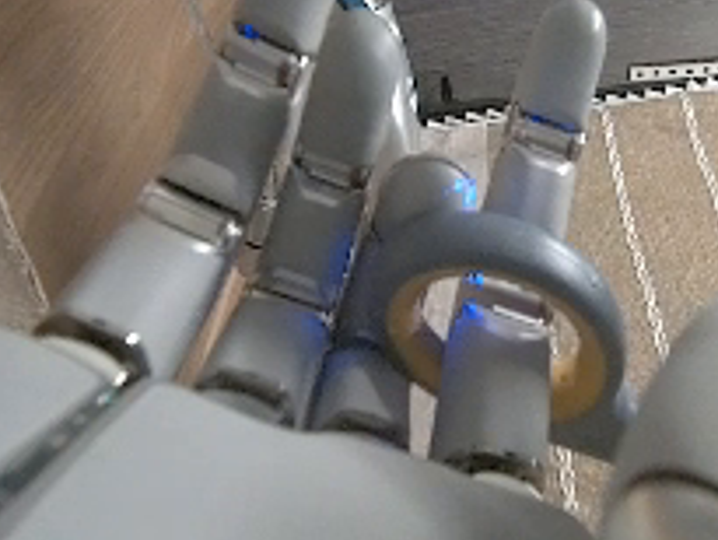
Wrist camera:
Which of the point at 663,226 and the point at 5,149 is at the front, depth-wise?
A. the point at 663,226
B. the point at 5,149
B
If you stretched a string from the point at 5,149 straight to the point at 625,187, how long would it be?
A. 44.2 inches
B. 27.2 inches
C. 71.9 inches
B
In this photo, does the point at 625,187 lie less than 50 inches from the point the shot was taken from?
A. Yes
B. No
A
